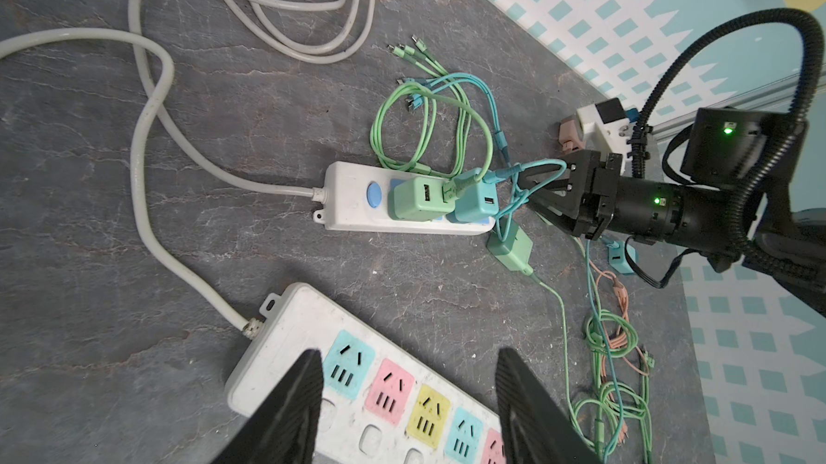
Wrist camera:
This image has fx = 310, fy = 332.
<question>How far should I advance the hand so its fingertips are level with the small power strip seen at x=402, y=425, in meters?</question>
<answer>0.076 m.</answer>
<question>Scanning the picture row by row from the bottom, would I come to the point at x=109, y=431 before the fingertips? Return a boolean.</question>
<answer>True.</answer>
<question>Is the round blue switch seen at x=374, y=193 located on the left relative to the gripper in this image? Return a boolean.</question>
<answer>True</answer>
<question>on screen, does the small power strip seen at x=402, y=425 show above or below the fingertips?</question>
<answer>Below.</answer>
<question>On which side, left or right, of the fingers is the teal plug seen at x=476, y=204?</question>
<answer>Right.</answer>
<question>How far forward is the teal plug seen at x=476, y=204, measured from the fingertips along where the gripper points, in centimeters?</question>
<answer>17.9 cm.</answer>
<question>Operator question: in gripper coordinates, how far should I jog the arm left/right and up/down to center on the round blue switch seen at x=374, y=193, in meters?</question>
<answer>0.025 m left and 0.036 m down.</answer>
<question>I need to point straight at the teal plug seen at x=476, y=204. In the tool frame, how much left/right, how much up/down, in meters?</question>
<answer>0.065 m right and 0.047 m down.</answer>
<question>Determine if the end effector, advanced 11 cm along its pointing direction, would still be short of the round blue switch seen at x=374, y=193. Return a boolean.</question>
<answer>True</answer>
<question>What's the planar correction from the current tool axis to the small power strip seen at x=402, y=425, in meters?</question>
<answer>0.002 m left and 0.169 m down.</answer>
